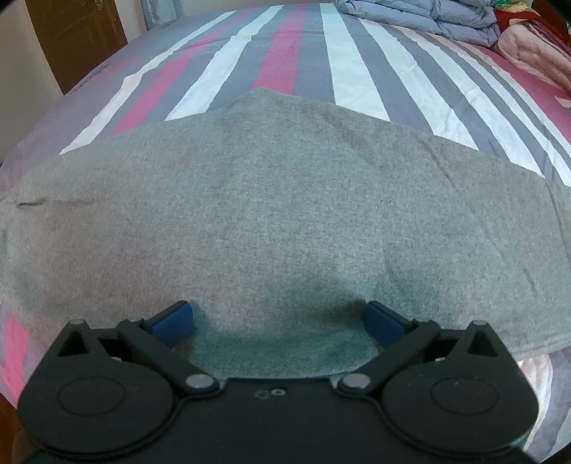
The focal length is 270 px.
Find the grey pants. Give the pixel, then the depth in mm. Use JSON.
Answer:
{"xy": [271, 214], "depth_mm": 173}

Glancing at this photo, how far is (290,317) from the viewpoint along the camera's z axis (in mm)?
140

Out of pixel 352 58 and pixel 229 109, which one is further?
pixel 352 58

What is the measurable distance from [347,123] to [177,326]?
0.21 m

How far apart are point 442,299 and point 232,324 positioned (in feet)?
0.41

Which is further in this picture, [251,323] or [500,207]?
[500,207]

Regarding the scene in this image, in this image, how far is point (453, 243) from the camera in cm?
15.7

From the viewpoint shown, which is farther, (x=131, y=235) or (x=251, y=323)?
(x=131, y=235)

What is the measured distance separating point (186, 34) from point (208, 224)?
30.77 inches

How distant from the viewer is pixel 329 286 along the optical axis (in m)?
0.15

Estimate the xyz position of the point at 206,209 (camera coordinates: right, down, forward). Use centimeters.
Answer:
(-5.0, -2.5, 17.8)

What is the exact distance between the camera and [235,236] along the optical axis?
6.57 inches

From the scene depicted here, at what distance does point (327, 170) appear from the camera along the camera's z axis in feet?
0.62

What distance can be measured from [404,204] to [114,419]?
197mm

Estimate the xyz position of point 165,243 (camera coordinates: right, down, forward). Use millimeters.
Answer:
(-77, -2, 169)

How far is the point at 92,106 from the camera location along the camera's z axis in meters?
0.37

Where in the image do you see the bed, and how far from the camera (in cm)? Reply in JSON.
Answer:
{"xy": [271, 61], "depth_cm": 33.5}

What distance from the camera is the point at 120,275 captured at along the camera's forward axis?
159mm

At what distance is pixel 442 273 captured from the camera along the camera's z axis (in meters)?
0.15
